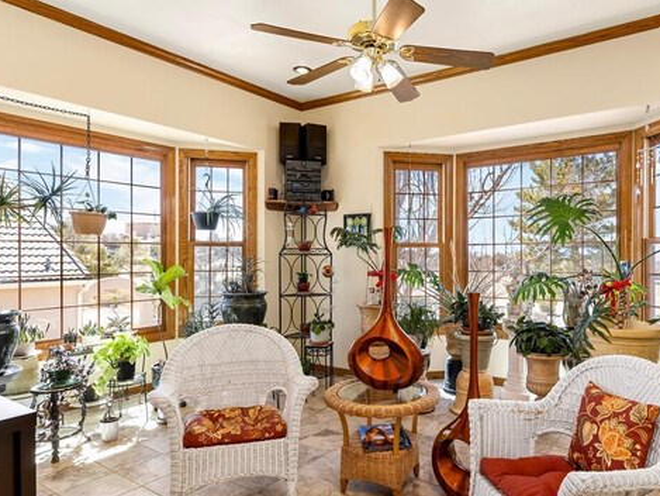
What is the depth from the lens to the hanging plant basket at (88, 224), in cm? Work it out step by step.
Edges: (70, 218), (107, 220)
Real size across the view ≈ 28.0 cm
Size in pixels = √((107 - 70)² + (220 - 218)²) = 37 px
Focal length ≈ 440 px
Depth = focal length · real size / size in pixels = 440 · 28.0 / 37 = 333.0 cm
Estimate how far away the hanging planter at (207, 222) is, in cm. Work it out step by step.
Edges: (192, 217), (219, 217)
Real size across the view ≈ 24.9 cm
Size in pixels = 219 - 192 = 27 px
Depth = focal length · real size / size in pixels = 440 · 24.9 / 27 = 405.8 cm
